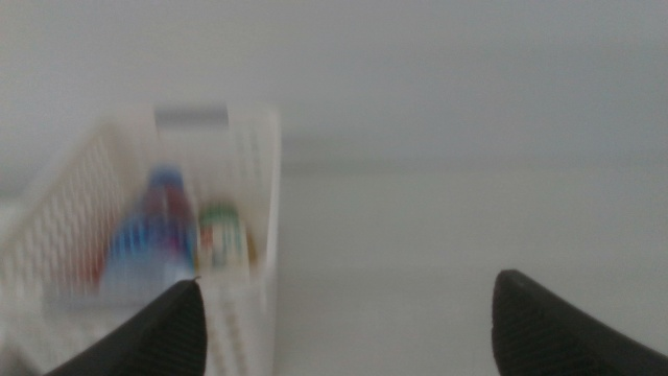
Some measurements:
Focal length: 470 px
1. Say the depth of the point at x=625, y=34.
Approx. 22.3 inches
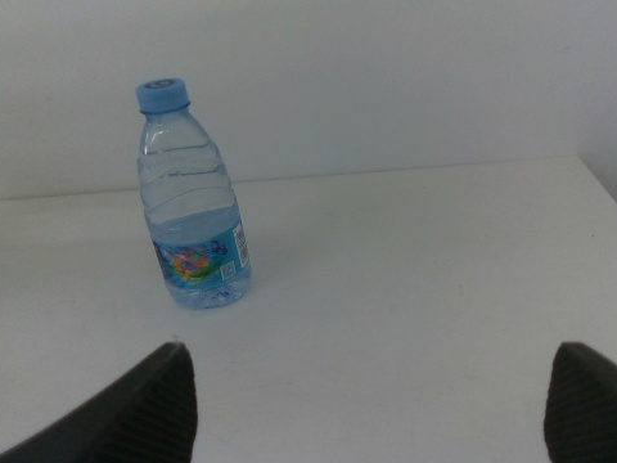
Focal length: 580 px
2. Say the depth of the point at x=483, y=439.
Approx. 12.4 inches
